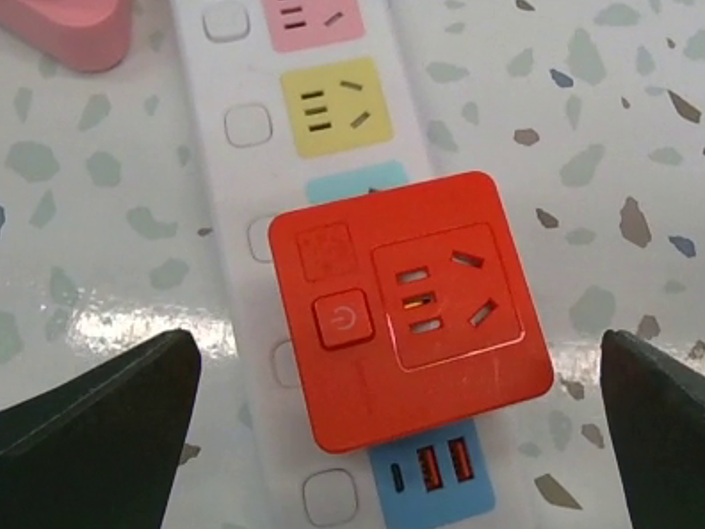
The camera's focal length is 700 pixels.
- Relative to the red cube socket, does the white power strip belong to the background or the foreground of the shot?
- the background
- Using a heat-style depth colormap where near is light and far is dark, would the white power strip or the red cube socket be the lighter patch? Answer the red cube socket or the white power strip.
- the red cube socket
- Would a line sliding down from the top of the photo reach the white power strip before the red cube socket?
- yes
